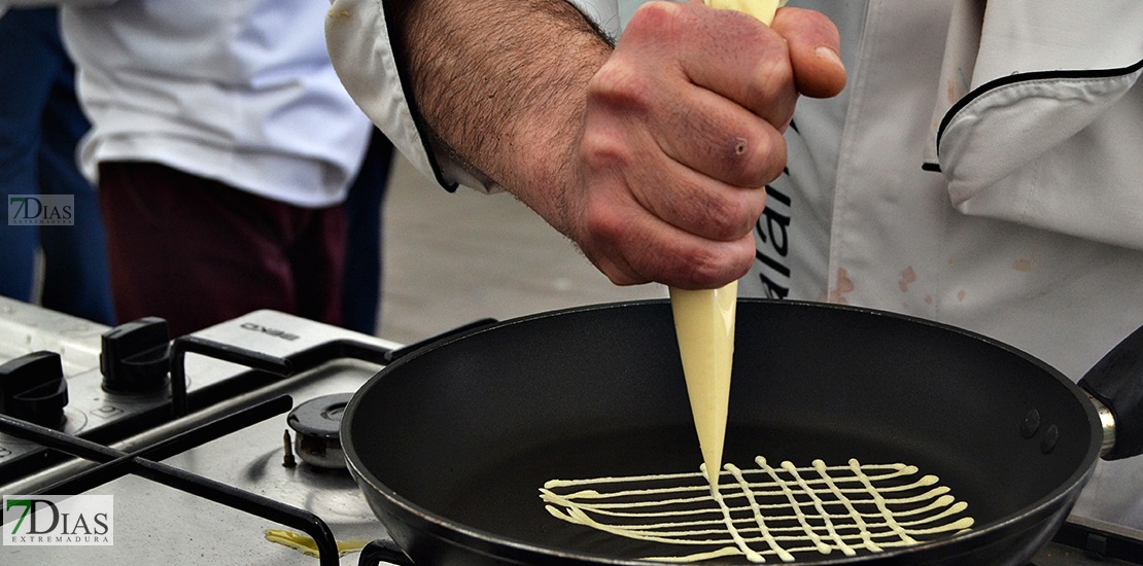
The 3D distance between the maroon trousers at pixel <214, 249> and the surface at <667, 452> comes to 1.1 m.
The estimated depth of the maroon trousers at pixel <214, 249> from the camera is 2.5 m.
Measured point to point, the surface at <14, 203> and the surface at <359, 200> are 0.6 m apart.
